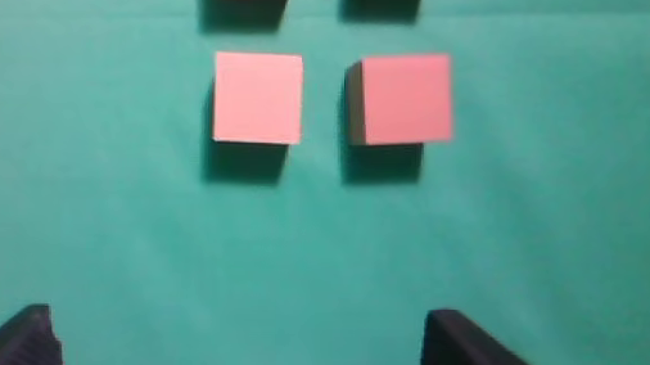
The real-world width of the cubes is close to 1.2 inches.
The camera is separated from the cubes by 8.6 inches.
